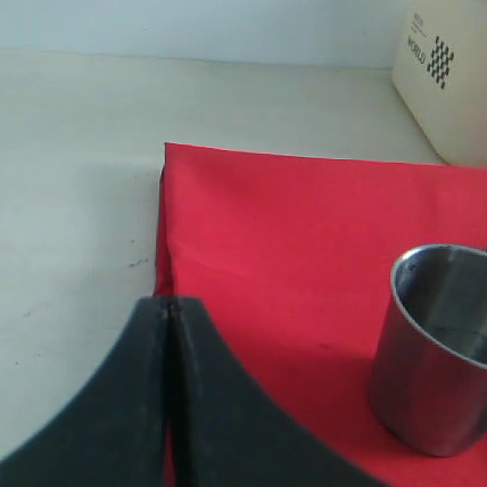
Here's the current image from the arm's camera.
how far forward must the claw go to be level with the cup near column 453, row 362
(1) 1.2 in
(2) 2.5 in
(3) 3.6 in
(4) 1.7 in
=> 3
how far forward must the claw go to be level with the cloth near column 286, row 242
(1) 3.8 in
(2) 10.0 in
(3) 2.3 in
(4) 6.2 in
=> 2
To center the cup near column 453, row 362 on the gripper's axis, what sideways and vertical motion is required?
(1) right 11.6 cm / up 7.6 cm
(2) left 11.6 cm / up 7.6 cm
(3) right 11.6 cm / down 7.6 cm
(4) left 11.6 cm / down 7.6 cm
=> 3
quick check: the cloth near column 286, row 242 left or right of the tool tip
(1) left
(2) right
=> 2
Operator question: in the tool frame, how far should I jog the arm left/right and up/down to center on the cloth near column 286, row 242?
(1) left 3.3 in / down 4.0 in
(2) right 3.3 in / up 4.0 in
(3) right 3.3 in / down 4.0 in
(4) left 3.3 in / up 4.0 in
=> 3
